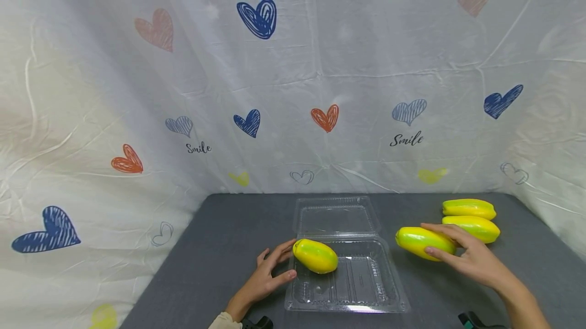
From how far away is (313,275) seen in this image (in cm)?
51.0

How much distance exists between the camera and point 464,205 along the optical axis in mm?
569

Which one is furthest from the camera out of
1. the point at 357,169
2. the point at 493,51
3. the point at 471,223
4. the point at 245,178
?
the point at 245,178

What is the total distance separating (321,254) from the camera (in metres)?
0.475

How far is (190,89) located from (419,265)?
706 mm

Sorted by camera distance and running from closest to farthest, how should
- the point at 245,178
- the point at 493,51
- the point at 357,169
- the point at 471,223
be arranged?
1. the point at 493,51
2. the point at 471,223
3. the point at 357,169
4. the point at 245,178

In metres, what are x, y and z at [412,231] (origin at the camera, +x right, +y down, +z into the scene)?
(0.245, 0.156, 0.455)

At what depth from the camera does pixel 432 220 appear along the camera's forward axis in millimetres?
611

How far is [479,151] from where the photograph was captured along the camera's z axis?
0.581 metres

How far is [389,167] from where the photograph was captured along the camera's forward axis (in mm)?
640

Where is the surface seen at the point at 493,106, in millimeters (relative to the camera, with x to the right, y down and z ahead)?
(459, -149, 503)

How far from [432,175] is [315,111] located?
41.2 cm

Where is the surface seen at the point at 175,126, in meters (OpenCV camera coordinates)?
(-0.337, -0.115, 0.606)

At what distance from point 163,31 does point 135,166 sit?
0.335 m

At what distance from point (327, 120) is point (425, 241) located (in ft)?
1.199

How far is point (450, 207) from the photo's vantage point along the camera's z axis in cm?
58.1

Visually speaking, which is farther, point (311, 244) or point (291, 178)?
point (291, 178)

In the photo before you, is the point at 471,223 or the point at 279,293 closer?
the point at 279,293

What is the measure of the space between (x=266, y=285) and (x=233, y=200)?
0.402m

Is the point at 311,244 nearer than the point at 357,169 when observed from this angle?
Yes

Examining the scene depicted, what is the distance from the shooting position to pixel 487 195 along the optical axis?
0.679 metres

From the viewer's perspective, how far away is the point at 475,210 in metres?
0.558

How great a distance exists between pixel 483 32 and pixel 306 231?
62.0 cm
